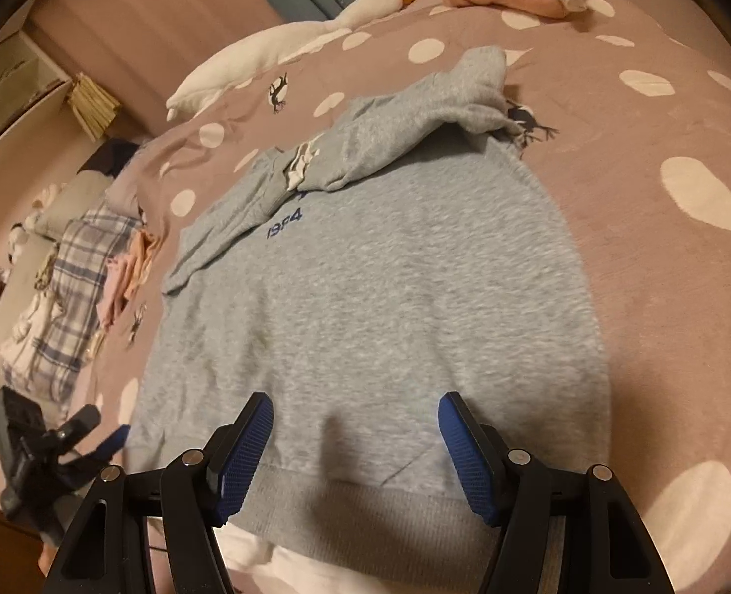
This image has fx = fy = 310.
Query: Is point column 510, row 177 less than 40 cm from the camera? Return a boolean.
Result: True
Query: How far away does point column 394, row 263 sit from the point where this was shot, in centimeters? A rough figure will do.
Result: Approximately 17 cm.
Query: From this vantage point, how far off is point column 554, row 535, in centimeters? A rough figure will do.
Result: Approximately 7 cm.
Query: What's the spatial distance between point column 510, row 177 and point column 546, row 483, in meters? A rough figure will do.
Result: Approximately 0.16 m.
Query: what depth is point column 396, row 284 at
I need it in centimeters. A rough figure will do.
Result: Approximately 17 cm.
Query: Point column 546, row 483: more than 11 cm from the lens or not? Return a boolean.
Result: False
